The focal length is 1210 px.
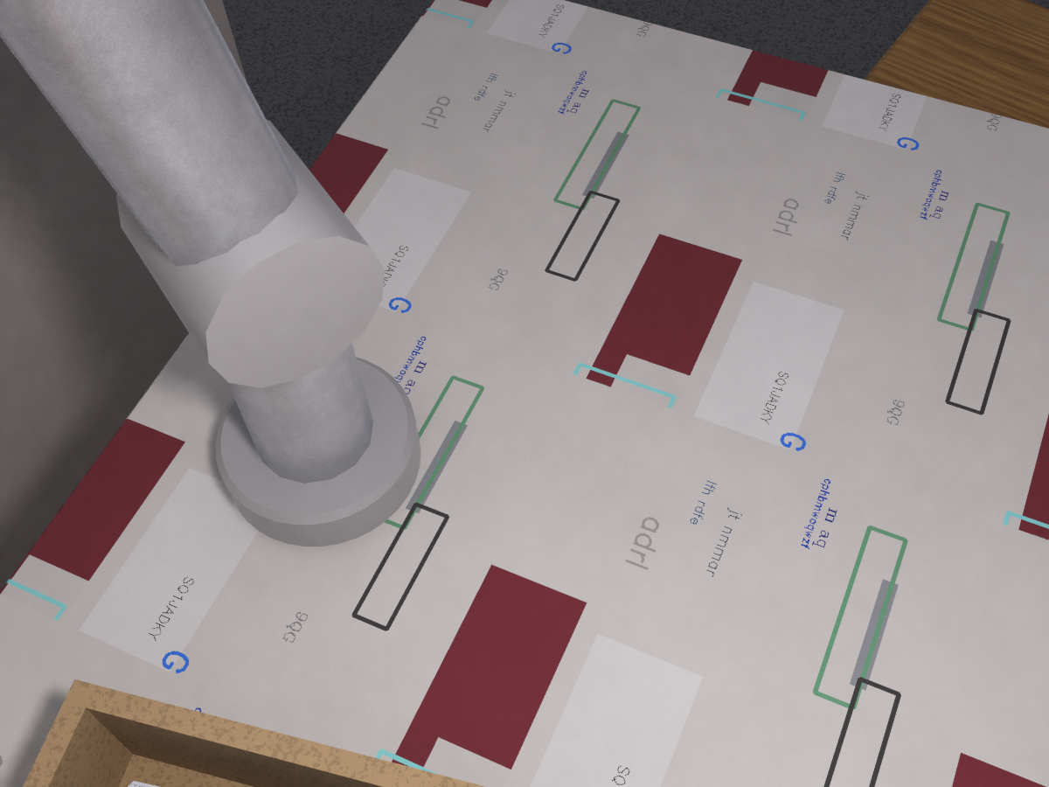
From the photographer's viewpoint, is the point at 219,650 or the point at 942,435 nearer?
the point at 219,650

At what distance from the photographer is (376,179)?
0.84 meters

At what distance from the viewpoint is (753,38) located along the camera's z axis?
198.8 centimetres

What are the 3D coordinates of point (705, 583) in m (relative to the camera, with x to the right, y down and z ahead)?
(0.100, 0.105, 0.669)

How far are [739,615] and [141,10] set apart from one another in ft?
1.42

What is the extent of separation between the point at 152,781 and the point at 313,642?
10.6 centimetres

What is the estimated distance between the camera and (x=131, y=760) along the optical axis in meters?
0.62

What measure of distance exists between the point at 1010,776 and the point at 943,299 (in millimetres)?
300

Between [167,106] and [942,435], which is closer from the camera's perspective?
[167,106]

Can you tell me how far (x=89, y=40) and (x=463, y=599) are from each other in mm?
372

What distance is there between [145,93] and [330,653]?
1.109 ft

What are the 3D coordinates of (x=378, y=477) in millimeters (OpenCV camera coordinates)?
(-81, 47, 674)

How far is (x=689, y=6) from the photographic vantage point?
203.8 centimetres

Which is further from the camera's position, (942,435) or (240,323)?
(942,435)

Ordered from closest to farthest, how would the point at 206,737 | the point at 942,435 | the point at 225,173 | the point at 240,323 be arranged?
1. the point at 225,173
2. the point at 240,323
3. the point at 206,737
4. the point at 942,435

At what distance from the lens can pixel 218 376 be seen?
75.9cm

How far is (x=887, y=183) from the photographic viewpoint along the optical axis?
0.82m

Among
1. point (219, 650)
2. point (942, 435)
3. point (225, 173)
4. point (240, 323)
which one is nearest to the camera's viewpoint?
point (225, 173)

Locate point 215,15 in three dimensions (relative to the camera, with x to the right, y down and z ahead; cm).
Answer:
(-28.8, -35.3, 113.2)

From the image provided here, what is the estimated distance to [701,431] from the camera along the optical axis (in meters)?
0.72

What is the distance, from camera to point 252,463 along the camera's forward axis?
2.239ft

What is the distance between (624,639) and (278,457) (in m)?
0.21

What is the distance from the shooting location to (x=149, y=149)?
0.45 m
